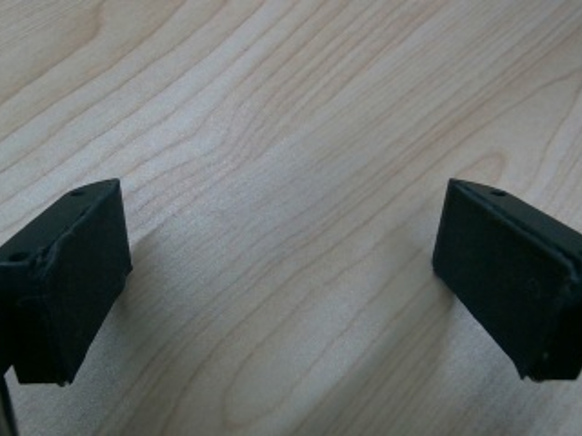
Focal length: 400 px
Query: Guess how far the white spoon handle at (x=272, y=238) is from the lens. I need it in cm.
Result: white spoon handle not visible
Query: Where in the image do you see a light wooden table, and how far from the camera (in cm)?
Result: (x=282, y=109), 12.4cm
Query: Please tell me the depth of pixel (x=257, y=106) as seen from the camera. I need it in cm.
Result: about 12.4cm
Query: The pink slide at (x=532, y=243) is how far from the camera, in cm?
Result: can't see any pink slide
